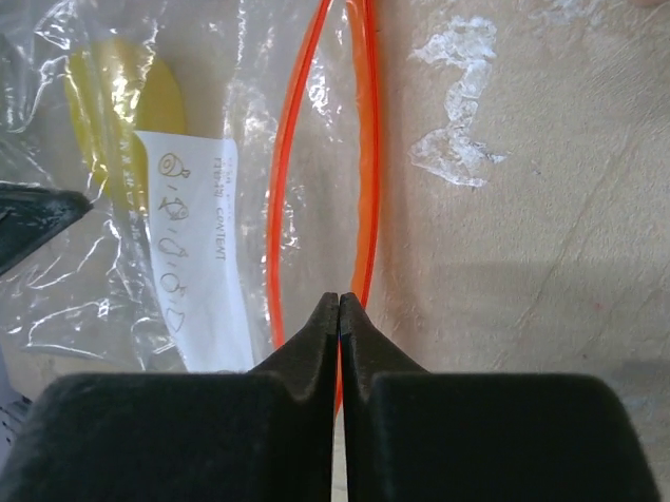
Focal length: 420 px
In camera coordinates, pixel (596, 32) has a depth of 0.124 m.
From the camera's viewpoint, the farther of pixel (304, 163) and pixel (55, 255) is pixel (55, 255).
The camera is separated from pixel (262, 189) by 0.224 m.
